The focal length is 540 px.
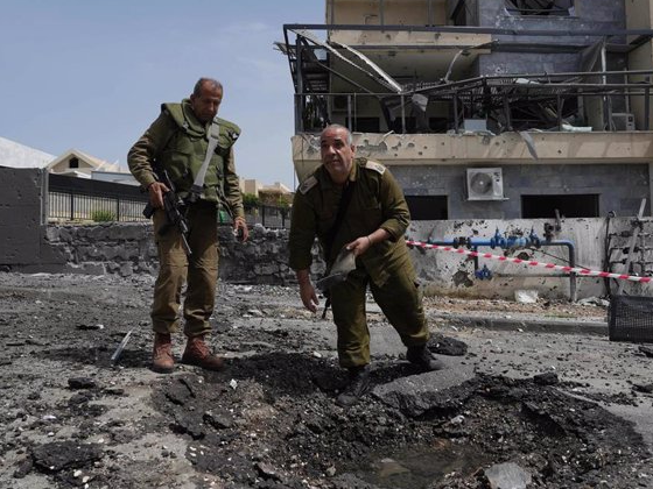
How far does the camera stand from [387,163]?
13.5 m

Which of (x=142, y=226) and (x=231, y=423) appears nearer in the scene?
(x=231, y=423)

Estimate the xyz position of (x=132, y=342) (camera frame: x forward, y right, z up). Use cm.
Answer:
(444, -157, -80)

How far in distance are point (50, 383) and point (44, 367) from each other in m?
0.42

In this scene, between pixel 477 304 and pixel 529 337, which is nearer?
pixel 529 337

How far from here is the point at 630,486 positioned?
2.37 m

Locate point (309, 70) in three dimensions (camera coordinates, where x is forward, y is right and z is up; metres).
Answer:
(15.68, -0.49, 5.08)

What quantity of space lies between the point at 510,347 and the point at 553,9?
547 inches

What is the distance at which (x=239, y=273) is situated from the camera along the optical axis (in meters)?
9.87

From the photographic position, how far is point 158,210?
3.34 meters

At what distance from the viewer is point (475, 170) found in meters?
13.5

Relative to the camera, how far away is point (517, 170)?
13743 mm

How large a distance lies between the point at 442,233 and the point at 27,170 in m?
7.63

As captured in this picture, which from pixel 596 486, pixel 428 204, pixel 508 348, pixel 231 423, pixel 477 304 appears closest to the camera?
pixel 596 486

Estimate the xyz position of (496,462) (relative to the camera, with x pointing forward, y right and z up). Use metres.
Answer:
(2.80, 0.88, -1.14)

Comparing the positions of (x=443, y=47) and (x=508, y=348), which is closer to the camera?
(x=508, y=348)

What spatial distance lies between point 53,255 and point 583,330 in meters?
8.97

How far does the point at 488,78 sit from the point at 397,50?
3.40m

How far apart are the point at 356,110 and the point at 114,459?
15.5 meters

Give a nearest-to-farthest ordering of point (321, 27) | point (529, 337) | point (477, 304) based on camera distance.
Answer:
point (529, 337)
point (477, 304)
point (321, 27)

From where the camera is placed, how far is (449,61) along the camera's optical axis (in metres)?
15.5

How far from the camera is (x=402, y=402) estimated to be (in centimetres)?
328

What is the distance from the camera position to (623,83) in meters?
15.3
